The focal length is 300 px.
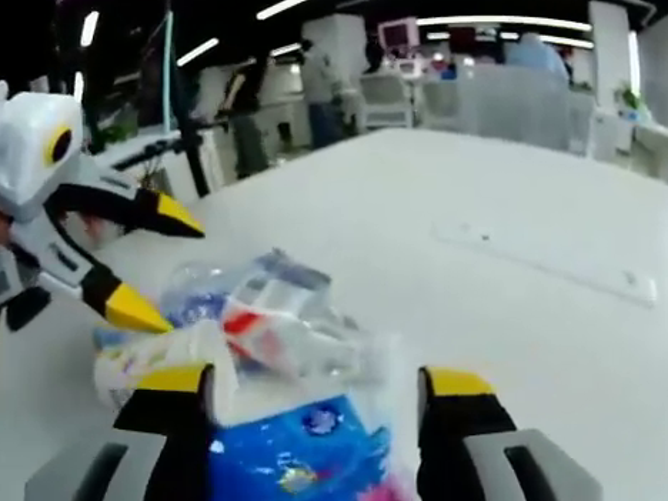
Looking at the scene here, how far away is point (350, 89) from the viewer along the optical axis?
2.539 meters

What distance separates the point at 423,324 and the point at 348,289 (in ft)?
0.265

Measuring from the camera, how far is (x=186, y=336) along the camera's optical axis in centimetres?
14.7

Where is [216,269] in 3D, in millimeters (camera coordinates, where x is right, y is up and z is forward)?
(-138, -23, 336)

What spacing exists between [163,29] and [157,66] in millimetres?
80

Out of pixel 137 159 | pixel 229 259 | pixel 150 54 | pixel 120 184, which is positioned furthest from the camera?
pixel 150 54

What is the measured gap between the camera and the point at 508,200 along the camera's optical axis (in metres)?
0.403

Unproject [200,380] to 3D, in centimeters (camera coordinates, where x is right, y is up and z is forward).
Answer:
(-4.6, -4.7, 9.3)

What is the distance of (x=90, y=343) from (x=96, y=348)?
0.66 inches

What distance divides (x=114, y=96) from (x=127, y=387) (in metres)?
5.348

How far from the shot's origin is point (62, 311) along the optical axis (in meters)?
0.278

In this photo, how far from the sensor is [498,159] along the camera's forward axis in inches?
22.74

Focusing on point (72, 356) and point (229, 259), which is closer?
point (72, 356)

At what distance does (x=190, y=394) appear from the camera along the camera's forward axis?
8.4 centimetres

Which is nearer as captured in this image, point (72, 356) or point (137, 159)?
point (72, 356)

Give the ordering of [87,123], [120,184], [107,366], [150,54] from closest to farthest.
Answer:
1. [107,366]
2. [120,184]
3. [150,54]
4. [87,123]

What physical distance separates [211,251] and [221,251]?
14 mm

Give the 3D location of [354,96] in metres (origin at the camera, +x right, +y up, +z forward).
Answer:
(0.212, 1.421, 2.541)

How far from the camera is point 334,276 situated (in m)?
0.304

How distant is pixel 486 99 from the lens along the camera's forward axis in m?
0.899

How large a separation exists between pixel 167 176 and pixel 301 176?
56.27 inches

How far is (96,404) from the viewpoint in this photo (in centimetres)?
17.1

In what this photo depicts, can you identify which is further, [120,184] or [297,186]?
[297,186]
